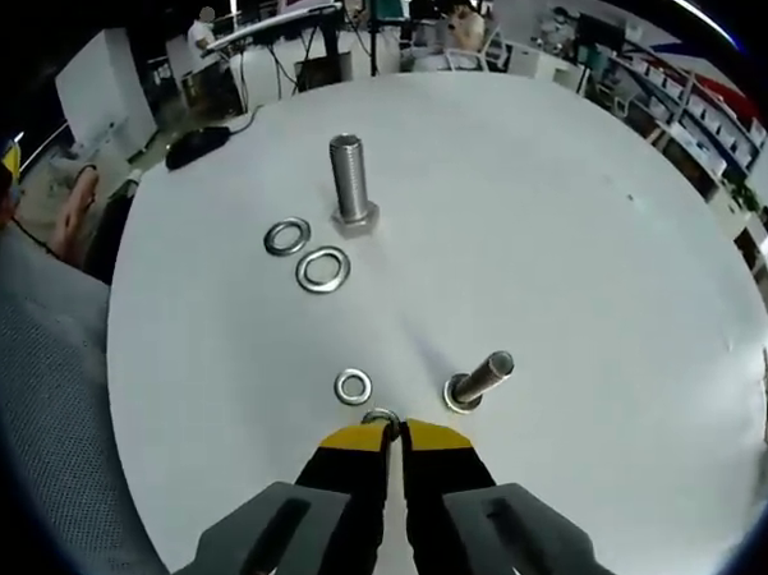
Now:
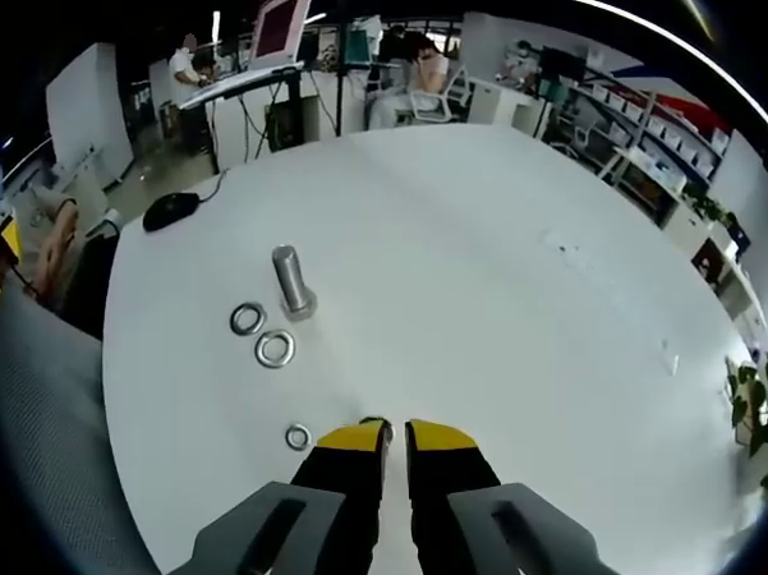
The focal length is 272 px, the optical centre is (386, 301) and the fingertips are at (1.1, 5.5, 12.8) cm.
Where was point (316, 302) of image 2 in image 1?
[377, 214]
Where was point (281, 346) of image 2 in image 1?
[331, 266]
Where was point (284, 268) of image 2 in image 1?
[343, 161]
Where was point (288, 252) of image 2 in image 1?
[351, 141]
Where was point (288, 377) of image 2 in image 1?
[339, 304]
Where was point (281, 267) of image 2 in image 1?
[340, 160]
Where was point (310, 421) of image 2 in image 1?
[369, 364]
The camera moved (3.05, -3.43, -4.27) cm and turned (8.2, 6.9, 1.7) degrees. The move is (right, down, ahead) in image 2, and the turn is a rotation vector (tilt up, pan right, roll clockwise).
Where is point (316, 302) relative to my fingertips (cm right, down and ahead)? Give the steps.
Same point in image 1: (377, 214)
Lens distortion: small
Corrected for the turn = (377, 214) rotated by (-8.2, -6.9, -1.7) degrees = (343, 255)
Parallax in y = 255 − 302 = -47 px
Pixels from centre = 255 − 301 = -46 px
Depth = (focal length × move down − pixels from centre × move ahead) ÷ parallax = (272 × (-3.43) − (-46) × (-4.27)) ÷ (-47) = (-932.96 − 196.42) ÷ (-47) = -1129.38 ÷ (-47) = 24.0 cm
Right of the camera = (x − centre x) × depth ÷ focal length = (316 − 386) × 24.0 ÷ 272 = -6.2 cm
Down from the camera = (y − centre y) × depth ÷ focal length = (302 − 301) × 24.0 ÷ 272 = 0.1 cm
From the fingertips = (right, down, depth) − fingertips = (-6.2, 0.1, 24.0) − (1.1, 5.5, 12.8) = (-7.3, -5.4, 11.2) cm
Would the fingertips close on that exact spot? no
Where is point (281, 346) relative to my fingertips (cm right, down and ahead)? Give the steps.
Same point in image 1: (331, 266)
Lens distortion: too large to triangulate
Estimated depth ≈ 21.0 cm
Right of the camera ≈ -8.6 cm
Down from the camera ≈ 3.8 cm
From the fingertips = (right, down, depth) − fingertips = (-8.6, 3.8, 21.0) − (1.1, 5.5, 12.8) = (-9.7, -1.7, 8.2) cm
Would the fingertips close on that exact spot? no
